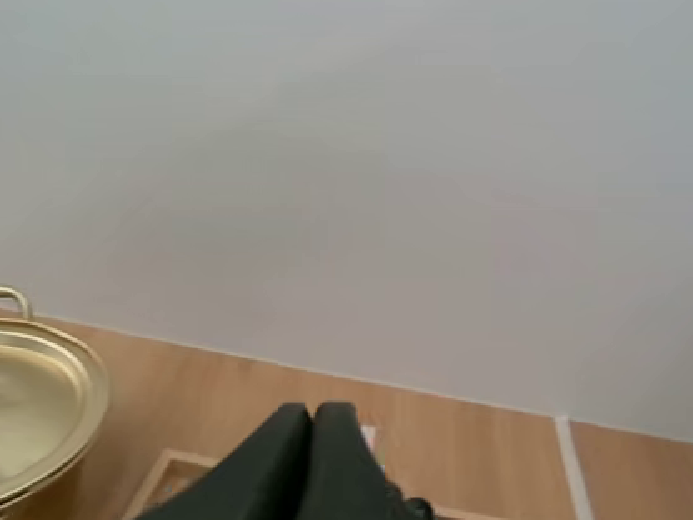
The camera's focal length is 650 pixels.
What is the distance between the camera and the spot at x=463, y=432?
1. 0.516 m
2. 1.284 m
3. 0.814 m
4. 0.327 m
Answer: 1
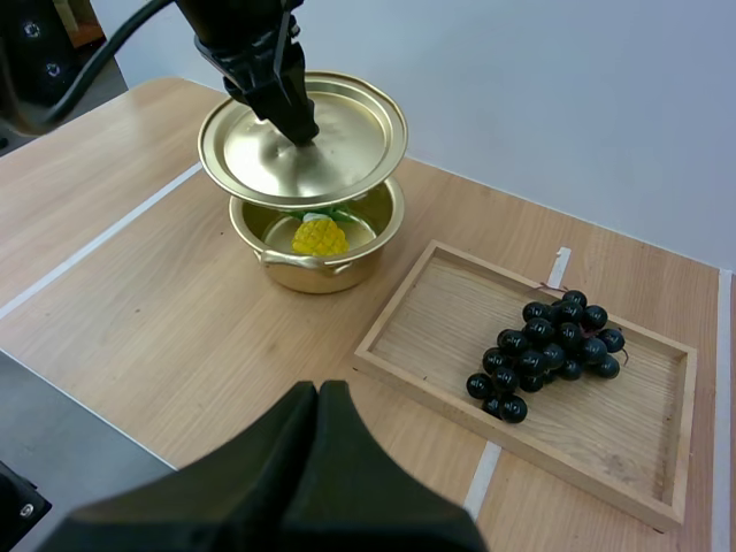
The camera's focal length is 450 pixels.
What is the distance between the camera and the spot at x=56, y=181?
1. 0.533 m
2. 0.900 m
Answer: 1
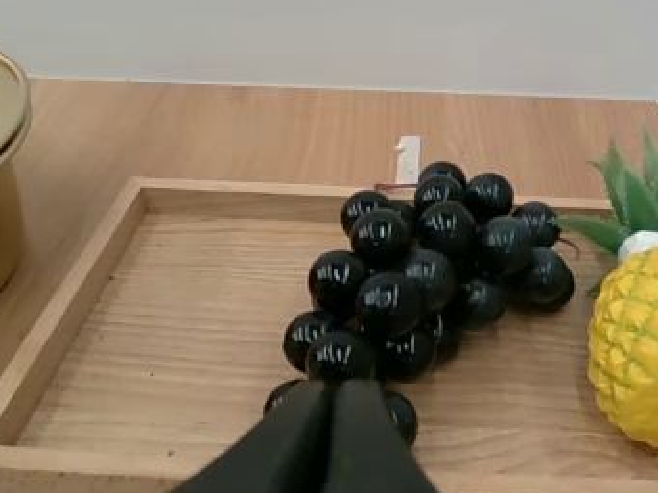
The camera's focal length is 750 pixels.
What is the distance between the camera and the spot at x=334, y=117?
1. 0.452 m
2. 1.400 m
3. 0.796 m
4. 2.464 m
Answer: 1
